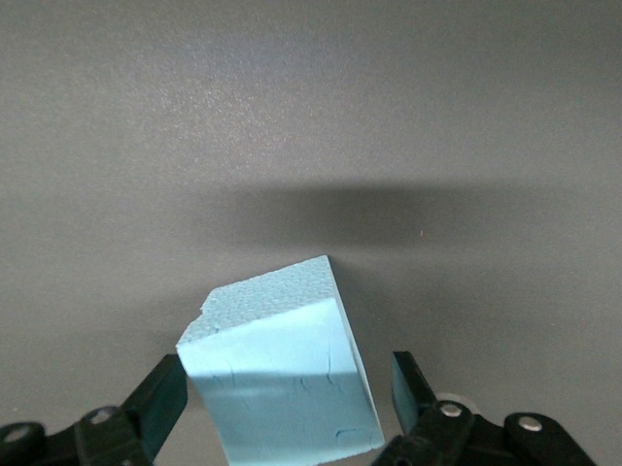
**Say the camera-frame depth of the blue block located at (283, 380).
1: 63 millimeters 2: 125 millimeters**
2

